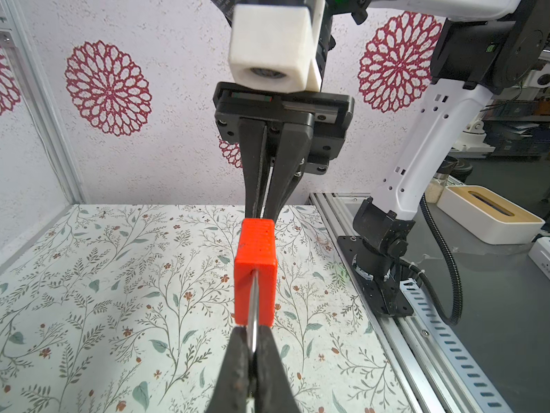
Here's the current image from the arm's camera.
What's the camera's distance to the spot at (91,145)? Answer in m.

0.61 metres or so.

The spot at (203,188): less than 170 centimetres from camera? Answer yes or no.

yes

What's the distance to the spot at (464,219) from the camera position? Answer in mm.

Roughly 672 millimetres from the viewpoint.

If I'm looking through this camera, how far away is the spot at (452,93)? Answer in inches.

The depth is 14 inches.

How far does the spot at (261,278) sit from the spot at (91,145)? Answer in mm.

That's roughly 738 millimetres.

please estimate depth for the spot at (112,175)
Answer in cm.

The depth is 65 centimetres.

